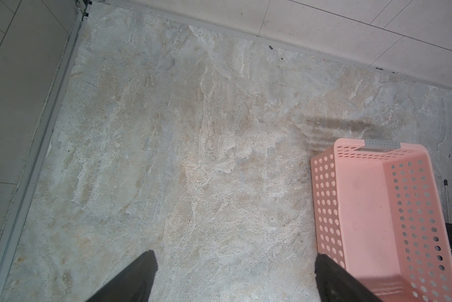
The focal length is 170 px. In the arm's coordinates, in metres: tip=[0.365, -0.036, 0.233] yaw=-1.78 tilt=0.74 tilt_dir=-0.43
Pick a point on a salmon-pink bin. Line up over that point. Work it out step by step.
Salmon-pink bin: pixel (369, 211)
Where the gripper would land: (212, 220)
Gap right in the picture: about 0.339 m
Gap up in the picture: about 0.010 m
Picture right, in the arm's axes = (cos(yaw), sin(yaw)) = (cos(-1.78), sin(-1.78)) = (-0.208, -0.978)
Picture up, in the arm's axes = (-sin(yaw), cos(yaw)) = (0.978, -0.208)
Move = gap right * picture right + gap up * picture up = 0.339 * (-0.208, -0.978) + 0.010 * (0.978, -0.208) = (-0.061, -0.334) m
Goal = tip + move = (0.365, -0.036) + (-0.061, -0.334) = (0.304, -0.370) m
Distance to move = sqrt((-0.061)^2 + (-0.334)^2) = 0.340 m
Lined up already (within 0.02 m)? 0.340 >= 0.02, so no
